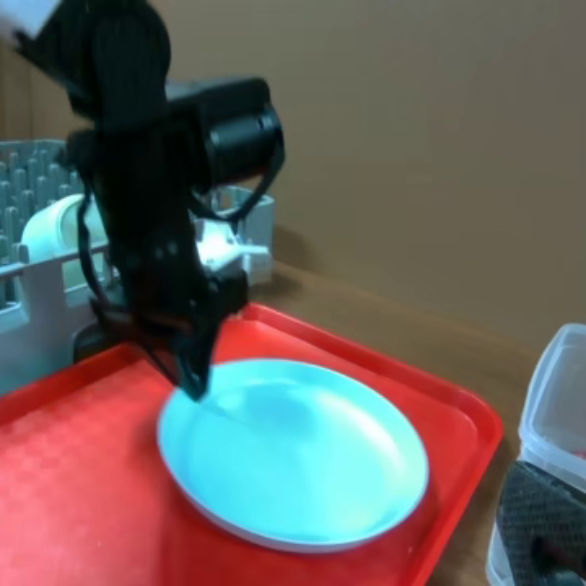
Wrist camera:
In the gripper's forward direction, the gap from the tips to the red tray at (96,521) measures 155 millimetres.
The planar move that aligns the end effector with the red tray is 89 millimetres left and 183 millimetres down.
Measured against the claw, the plate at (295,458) lies right.
In this image, the depth of the plate is roughly 374 millimetres.
